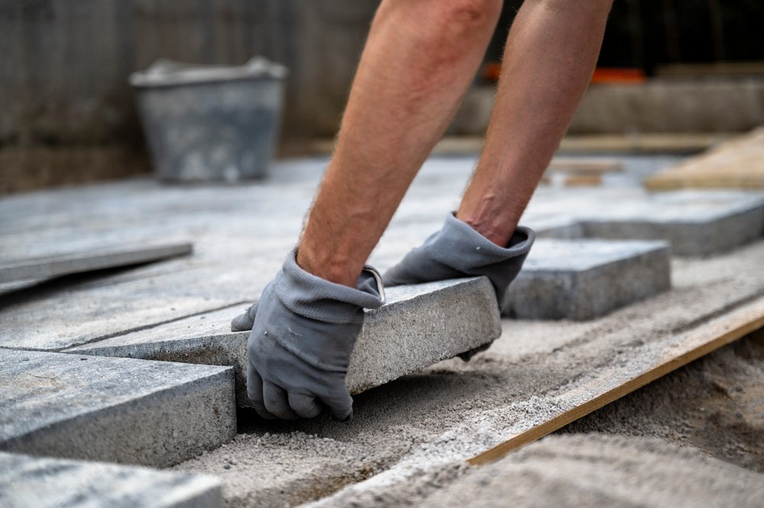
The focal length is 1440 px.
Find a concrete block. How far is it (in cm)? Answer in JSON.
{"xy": [373, 354], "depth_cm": 160.3}
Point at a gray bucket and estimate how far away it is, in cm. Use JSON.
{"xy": [211, 119], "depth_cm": 354.1}
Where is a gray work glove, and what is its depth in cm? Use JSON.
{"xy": [304, 342], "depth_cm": 153.2}
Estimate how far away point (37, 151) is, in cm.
349.8
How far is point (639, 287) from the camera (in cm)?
201.2
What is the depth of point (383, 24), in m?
1.53
